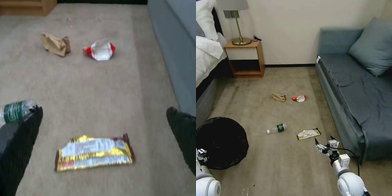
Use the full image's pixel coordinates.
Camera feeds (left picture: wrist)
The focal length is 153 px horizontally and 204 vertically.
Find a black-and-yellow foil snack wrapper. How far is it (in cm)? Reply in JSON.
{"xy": [94, 153], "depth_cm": 40.7}
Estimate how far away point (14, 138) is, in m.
0.080
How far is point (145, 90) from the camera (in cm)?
58.3
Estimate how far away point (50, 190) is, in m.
0.358
